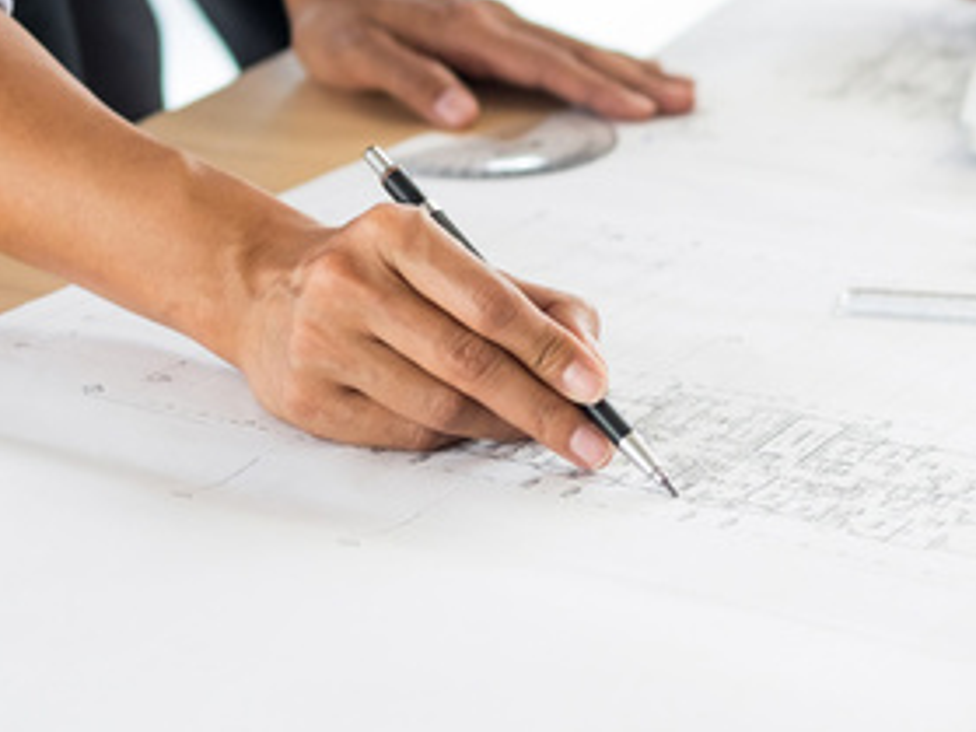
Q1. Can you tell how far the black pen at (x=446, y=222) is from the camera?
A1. Around 127.2 centimetres.

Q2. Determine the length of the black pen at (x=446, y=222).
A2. Around 14.1 centimetres.

